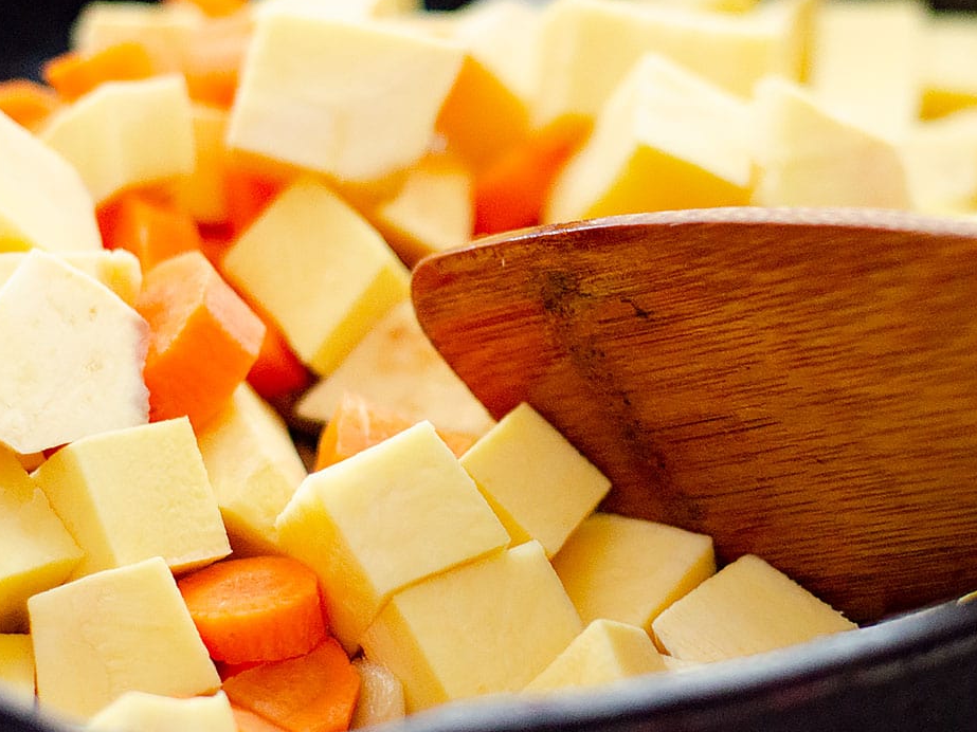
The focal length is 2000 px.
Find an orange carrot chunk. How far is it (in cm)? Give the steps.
Location: (195, 339)
Edges: (192, 252), (199, 421)
Span in the image = √((199 − 192)² + (421 − 252)²) = 169 px
Actual span ≈ 1.5 cm
Depth = focal length × actual span / span in the image = 2000 × 1.5 / 169 = 17.8 cm
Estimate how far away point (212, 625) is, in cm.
16.3
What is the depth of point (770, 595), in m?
0.172
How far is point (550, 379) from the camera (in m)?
0.175
